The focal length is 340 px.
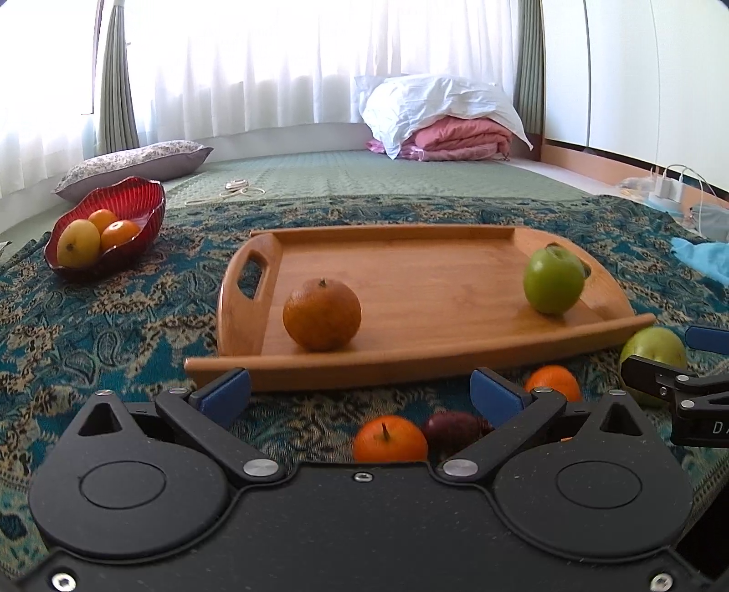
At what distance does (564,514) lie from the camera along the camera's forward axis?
41 mm

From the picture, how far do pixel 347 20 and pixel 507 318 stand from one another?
1.70 metres

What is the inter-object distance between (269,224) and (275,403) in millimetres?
351

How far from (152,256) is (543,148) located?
1.85 metres

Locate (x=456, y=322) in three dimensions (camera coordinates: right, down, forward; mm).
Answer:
(74, 27, 263)

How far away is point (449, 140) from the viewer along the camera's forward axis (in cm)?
126.8

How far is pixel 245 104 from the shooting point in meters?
1.42

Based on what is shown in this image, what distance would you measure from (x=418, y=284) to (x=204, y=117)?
1.61 meters

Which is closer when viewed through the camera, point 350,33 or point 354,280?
point 354,280

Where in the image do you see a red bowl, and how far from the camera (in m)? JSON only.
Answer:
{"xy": [143, 202], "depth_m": 0.471}

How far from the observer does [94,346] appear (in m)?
0.23

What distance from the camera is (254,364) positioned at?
18.8cm

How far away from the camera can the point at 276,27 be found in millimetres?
1253

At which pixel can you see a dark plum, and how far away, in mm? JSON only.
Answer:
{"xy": [451, 431], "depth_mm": 158}

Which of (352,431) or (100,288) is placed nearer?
(352,431)

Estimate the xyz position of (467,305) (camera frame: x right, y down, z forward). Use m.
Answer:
(0.090, 0.015, 0.285)

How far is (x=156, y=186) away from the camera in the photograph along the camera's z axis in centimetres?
44.9

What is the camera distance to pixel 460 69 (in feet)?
4.92

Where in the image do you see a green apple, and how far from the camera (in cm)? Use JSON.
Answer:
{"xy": [552, 280], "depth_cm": 25.0}

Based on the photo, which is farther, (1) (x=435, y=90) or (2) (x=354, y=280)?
(1) (x=435, y=90)

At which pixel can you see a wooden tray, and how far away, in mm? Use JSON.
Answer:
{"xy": [410, 364], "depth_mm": 198}
